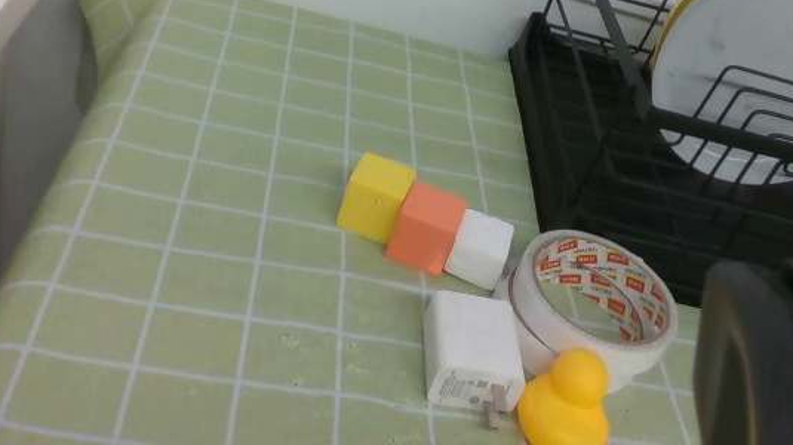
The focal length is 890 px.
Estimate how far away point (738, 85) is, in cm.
71.5
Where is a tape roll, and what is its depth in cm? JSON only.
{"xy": [609, 275], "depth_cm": 56.5}
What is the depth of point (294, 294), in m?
0.504
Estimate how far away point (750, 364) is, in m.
0.086
